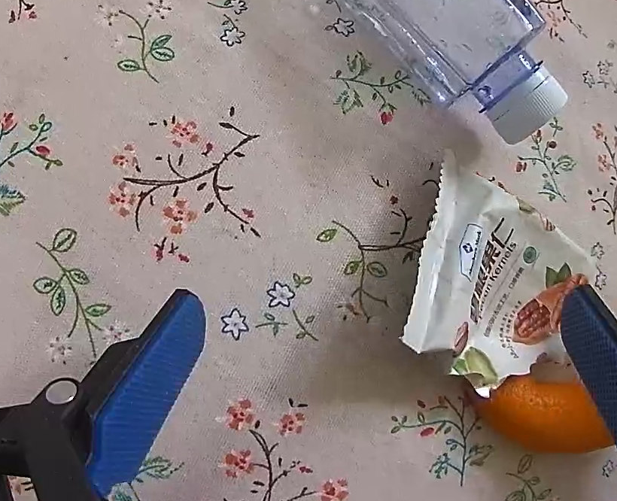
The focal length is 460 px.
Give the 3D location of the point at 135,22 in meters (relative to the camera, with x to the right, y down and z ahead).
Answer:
(-0.069, -0.082, 0.152)

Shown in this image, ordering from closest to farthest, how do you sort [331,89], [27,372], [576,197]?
[27,372] < [331,89] < [576,197]

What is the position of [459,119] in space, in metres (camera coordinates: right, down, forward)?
(0.063, -0.055, 0.183)

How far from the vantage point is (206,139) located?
0.157 meters

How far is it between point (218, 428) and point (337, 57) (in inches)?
5.71

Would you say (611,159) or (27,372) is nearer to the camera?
(27,372)

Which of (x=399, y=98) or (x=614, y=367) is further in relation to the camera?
(x=399, y=98)

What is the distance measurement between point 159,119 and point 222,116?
0.023m

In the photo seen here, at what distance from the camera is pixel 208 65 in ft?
0.521

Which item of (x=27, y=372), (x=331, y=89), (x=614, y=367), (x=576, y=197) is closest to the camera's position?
(x=614, y=367)

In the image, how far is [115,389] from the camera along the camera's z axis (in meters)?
0.081

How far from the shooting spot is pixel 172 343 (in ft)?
0.335

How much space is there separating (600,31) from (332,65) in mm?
184

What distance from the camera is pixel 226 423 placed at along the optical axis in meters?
0.149

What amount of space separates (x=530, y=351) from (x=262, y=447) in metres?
0.105

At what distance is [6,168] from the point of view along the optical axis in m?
0.137

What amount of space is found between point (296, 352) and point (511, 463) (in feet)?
0.356

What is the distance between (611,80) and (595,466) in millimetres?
217

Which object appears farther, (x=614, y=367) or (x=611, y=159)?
(x=611, y=159)

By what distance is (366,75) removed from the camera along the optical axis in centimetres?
17.4

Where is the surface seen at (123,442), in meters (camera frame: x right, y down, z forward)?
(-0.036, 0.037, 0.078)

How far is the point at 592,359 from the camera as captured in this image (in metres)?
0.088

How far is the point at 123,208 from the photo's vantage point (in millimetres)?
148
